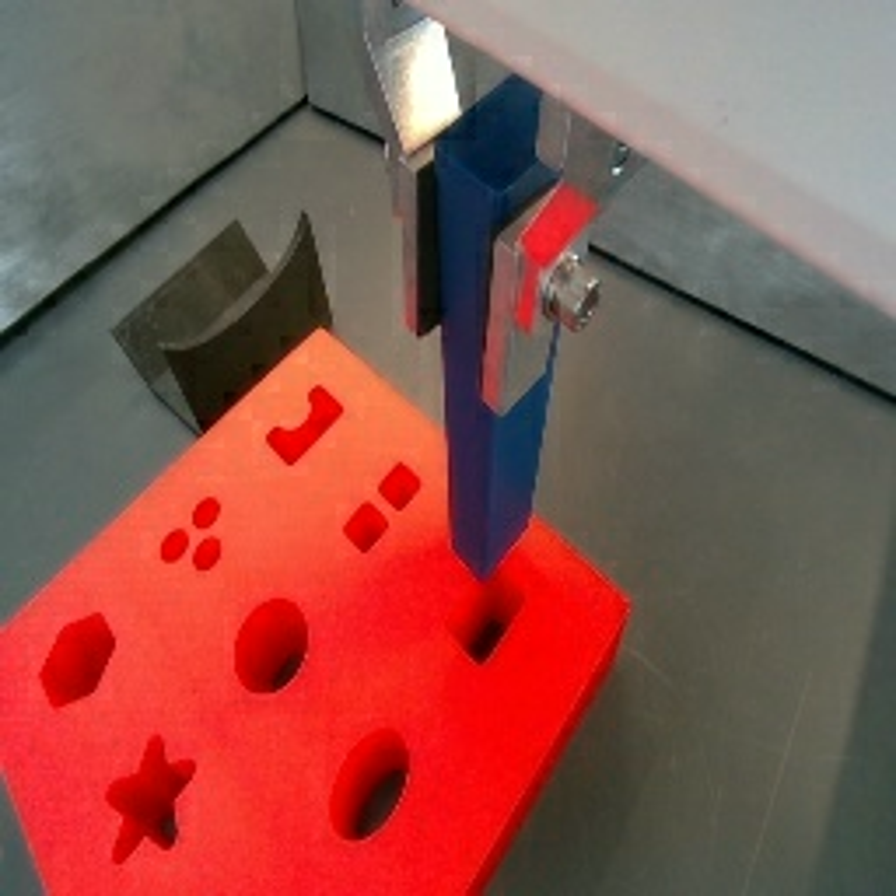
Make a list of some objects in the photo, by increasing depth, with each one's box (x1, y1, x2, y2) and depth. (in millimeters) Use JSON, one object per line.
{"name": "red shape sorter block", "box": [0, 332, 626, 896], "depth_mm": 287}
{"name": "dark curved metal bracket", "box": [112, 214, 332, 430], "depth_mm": 440}

